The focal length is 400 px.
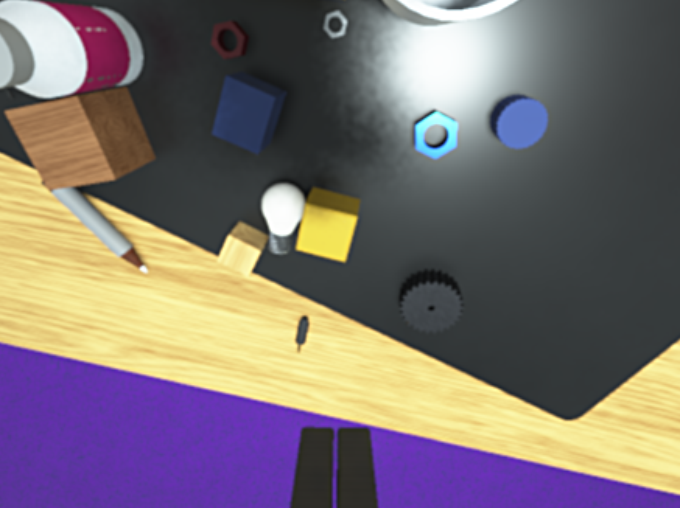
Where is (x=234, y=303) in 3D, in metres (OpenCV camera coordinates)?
(-0.095, 0.045, 0.362)

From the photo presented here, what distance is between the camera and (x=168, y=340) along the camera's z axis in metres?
0.393

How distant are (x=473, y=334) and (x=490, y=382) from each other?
0.199 feet

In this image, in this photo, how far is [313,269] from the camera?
0.336m

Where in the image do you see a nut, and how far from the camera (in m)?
[444, 142], 0.269 m

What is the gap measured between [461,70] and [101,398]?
218.9 centimetres

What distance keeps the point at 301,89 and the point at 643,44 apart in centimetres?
20.9

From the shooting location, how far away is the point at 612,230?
292mm

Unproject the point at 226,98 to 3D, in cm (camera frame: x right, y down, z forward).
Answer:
(-7.0, -9.5, 24.9)

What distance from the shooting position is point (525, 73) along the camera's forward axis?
25.2cm

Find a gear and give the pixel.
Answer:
[430, 300]

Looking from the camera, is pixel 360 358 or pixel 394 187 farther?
pixel 360 358

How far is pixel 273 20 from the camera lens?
0.832 ft

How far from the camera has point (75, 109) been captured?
0.242m

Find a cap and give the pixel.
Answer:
(518,121)

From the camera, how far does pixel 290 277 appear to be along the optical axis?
1.122 feet

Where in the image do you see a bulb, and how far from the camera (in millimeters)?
[282, 215], 281 millimeters

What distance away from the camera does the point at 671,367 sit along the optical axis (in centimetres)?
34.4

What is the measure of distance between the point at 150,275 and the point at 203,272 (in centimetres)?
5.0

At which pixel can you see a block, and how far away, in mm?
(243, 249), 304 mm

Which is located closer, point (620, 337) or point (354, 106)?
point (354, 106)
